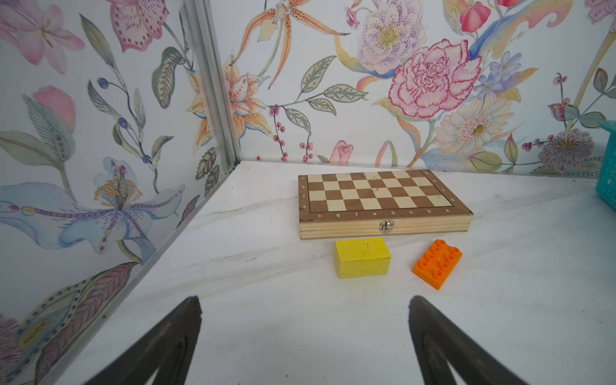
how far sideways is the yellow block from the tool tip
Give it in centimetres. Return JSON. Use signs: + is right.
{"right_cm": 6.7}
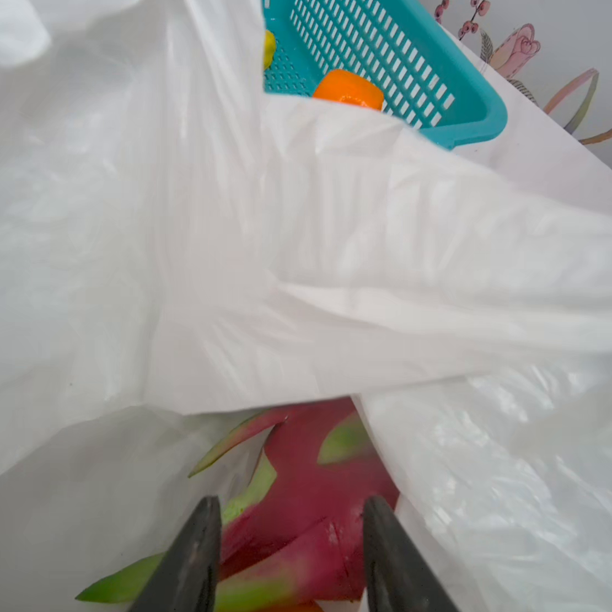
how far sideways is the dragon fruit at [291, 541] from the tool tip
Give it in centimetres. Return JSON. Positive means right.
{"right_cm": 0.1}
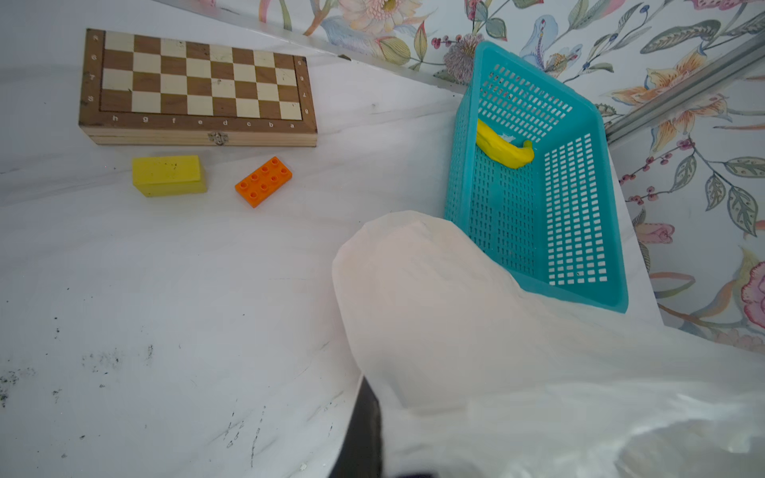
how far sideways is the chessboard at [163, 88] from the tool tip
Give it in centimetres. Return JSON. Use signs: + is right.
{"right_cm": -24.2}
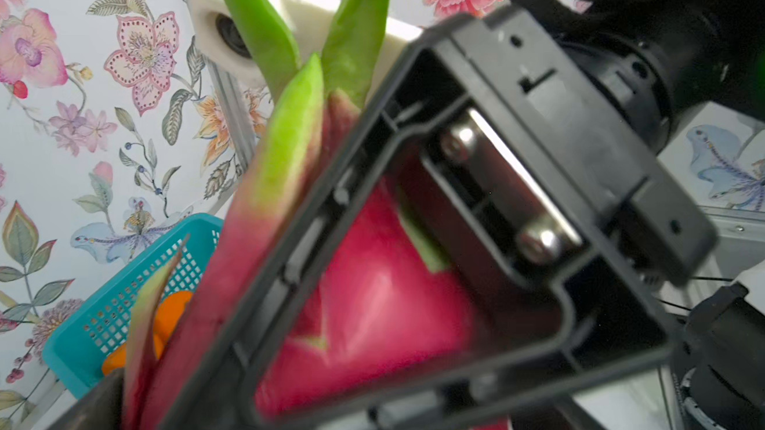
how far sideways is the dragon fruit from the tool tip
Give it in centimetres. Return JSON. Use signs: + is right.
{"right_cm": 1.3}
